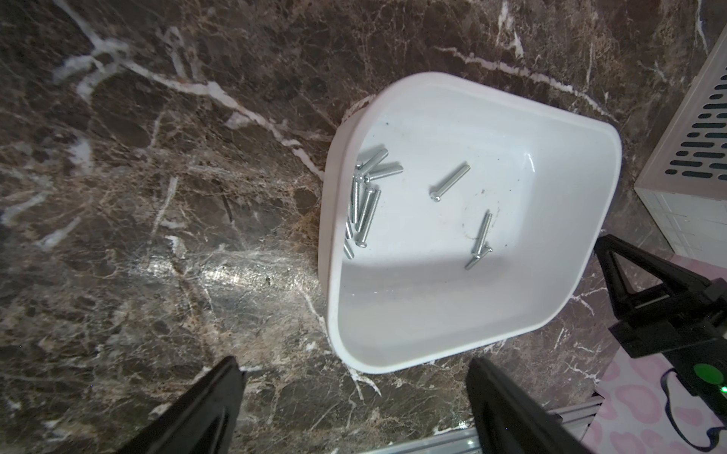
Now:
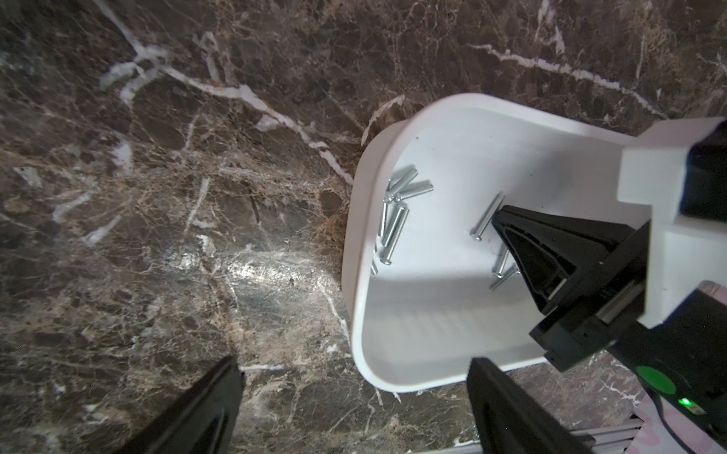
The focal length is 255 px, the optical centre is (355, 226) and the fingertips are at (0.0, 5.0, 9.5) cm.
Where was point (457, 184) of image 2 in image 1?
[428, 167]
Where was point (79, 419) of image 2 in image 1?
[38, 437]
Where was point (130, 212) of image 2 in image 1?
[91, 214]
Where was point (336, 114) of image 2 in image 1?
[308, 112]
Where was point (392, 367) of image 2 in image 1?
[372, 351]
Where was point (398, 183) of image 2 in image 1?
[367, 163]
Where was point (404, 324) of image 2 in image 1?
[382, 308]
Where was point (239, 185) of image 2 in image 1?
[209, 184]
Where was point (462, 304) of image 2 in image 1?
[440, 287]
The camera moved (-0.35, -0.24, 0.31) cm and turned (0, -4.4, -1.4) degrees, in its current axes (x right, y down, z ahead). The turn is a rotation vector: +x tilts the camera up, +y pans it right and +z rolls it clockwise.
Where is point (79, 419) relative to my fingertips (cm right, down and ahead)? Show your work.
In image 1: (38, 437)
Lens distortion: small
Without the rotation = (38, 437) rotated by (0, 4.4, 1.4) degrees = (79, 412)
Disparity in y = 412 - 419 = -7 px, too small to triangulate
Estimated depth ≈ 16.5 cm
Right of the camera ≈ -18.0 cm
Down from the camera ≈ 11.7 cm
Offset = (right, down, depth) - fingertips = (-18.0, 11.7, 16.5) - (0.0, 5.0, 9.5) = (-18.0, 6.7, 7.0) cm
If I closed now, would that point be between the fingertips? no
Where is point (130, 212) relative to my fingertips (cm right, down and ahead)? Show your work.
In image 1: (91, 214)
Lens distortion: small
Without the rotation = (91, 214) rotated by (0, 4.4, 1.4) degrees = (129, 209)
Disparity in y = 209 - 212 = -3 px, too small to triangulate
Estimated depth ≈ 14.0 cm
Right of the camera = (x - centre x) · depth / focal length = (130 - 355) · 14.0 / 255 = -12.4 cm
Down from the camera = (y - centre y) · depth / focal length = (212 - 226) · 14.0 / 255 = -0.8 cm
Offset = (right, down, depth) - fingertips = (-12.4, -0.8, 14.0) - (0.0, 5.0, 9.5) = (-12.4, -5.8, 4.5) cm
If I closed now, would that point be between the fingertips? no
